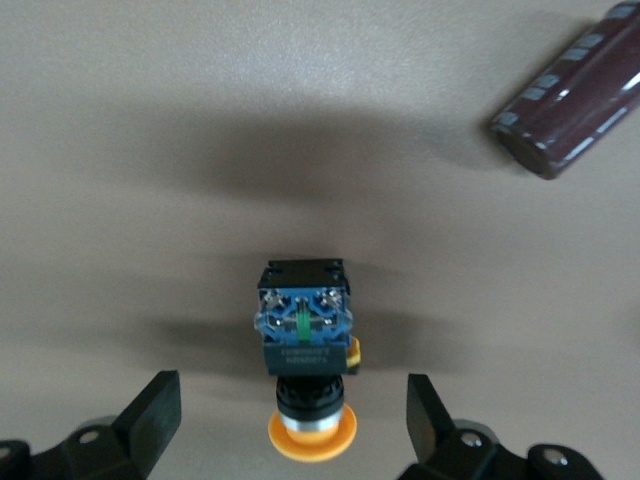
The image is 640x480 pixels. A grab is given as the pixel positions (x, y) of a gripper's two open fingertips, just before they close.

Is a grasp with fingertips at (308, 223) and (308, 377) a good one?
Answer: Yes

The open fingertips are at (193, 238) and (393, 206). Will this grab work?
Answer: No

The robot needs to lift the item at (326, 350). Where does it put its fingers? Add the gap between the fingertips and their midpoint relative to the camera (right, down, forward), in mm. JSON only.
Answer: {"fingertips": [[236, 307], [384, 318]], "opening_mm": 64, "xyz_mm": [-5, 30, 166]}

